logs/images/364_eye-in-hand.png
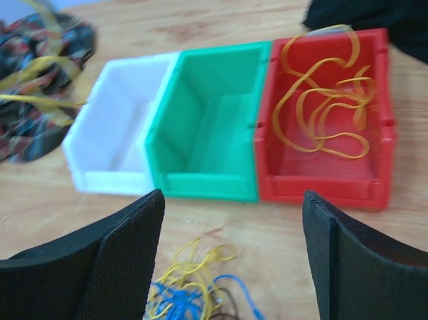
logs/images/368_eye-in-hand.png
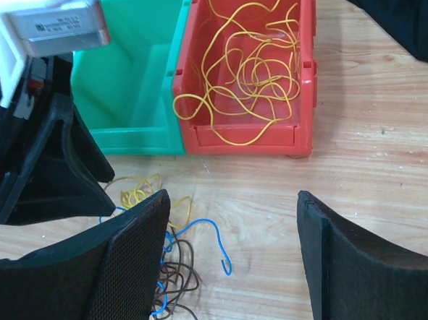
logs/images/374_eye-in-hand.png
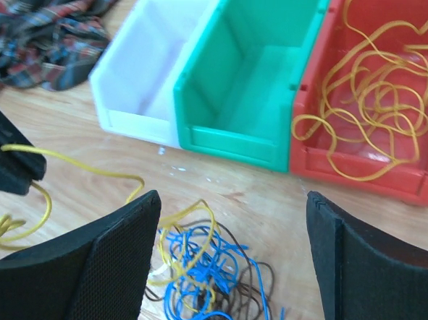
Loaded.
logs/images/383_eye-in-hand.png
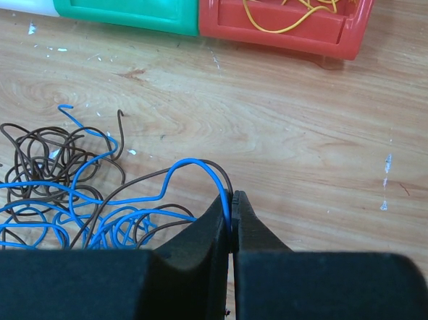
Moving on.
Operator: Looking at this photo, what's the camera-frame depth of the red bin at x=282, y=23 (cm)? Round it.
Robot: Somewhere near 22 centimeters.
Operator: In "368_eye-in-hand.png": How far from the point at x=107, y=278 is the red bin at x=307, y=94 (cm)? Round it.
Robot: Looks like 21 centimeters.
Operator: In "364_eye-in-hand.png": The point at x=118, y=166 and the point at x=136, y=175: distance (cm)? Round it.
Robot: I'd say 9 centimeters.
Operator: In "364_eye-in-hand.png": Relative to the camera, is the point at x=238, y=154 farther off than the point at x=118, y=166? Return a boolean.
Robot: False
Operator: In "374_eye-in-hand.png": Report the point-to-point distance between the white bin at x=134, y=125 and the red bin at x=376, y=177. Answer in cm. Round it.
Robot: About 26 centimeters.
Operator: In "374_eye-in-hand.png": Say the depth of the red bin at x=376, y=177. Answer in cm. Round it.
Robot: Maybe 23 centimeters.
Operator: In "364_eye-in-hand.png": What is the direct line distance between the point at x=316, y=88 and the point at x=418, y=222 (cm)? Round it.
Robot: That's roughly 19 centimeters.
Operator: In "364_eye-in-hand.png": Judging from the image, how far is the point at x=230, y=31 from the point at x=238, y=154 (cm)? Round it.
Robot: It's about 25 centimeters.
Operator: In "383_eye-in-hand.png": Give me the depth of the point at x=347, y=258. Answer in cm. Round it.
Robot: That's 3 centimeters.
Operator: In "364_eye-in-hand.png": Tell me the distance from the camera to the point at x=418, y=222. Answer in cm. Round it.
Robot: Looks like 27 centimeters.
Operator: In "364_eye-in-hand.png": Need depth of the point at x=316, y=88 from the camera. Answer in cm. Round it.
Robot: That's 38 centimeters.
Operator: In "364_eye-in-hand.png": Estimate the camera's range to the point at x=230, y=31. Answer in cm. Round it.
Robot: Estimated at 52 centimeters.
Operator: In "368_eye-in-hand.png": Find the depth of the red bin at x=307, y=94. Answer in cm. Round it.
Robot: It's 24 centimeters away.
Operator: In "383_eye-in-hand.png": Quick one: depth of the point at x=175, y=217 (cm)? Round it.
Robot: Its depth is about 22 centimeters.
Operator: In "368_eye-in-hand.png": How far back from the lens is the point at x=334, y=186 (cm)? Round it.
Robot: It's 28 centimeters away.
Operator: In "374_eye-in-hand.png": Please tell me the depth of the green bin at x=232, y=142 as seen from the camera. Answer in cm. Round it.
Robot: 30 centimeters.
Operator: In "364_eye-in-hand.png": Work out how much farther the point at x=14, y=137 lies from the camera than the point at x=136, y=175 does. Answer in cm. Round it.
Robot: Depth difference is 18 centimeters.
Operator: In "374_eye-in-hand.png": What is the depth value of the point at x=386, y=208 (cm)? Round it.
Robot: Close to 26 centimeters.
